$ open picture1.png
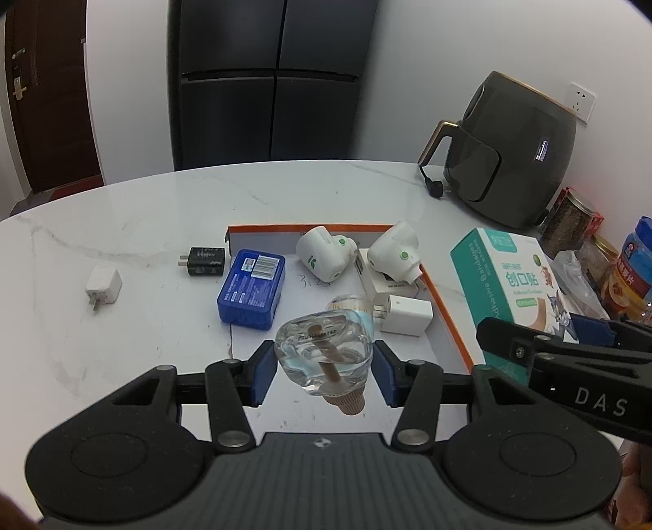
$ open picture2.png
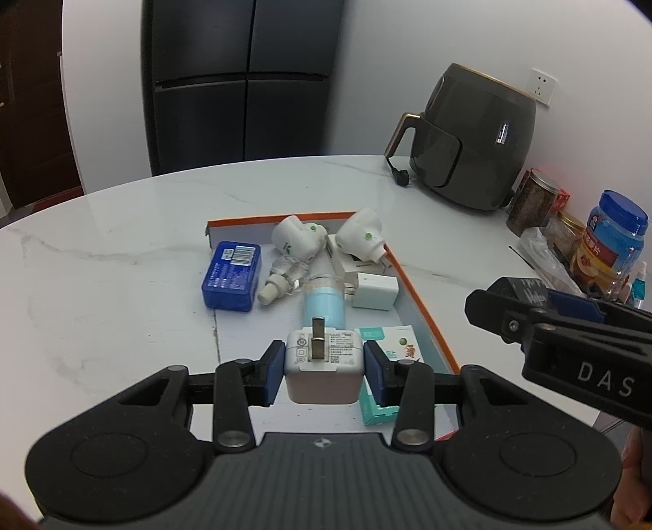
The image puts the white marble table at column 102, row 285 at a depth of 13.2 inches.
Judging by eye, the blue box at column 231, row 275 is 13.3 inches from the camera.
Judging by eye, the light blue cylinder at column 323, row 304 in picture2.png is 12.4 inches from the camera.
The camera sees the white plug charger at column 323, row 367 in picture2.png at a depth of 4.9 inches.
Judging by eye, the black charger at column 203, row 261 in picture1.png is 13.8 inches from the camera.
